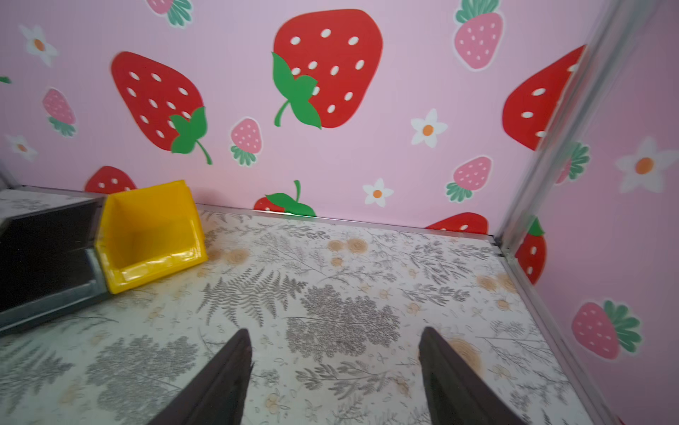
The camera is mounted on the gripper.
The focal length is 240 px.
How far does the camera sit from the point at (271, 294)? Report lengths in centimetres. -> 36.3
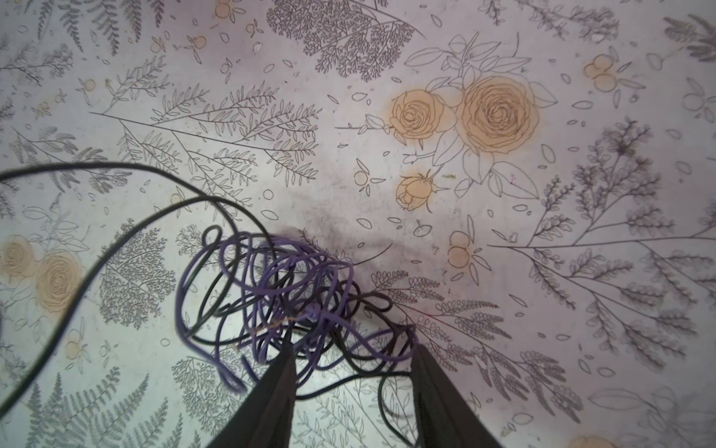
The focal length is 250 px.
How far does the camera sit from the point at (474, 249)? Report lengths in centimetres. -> 12.7
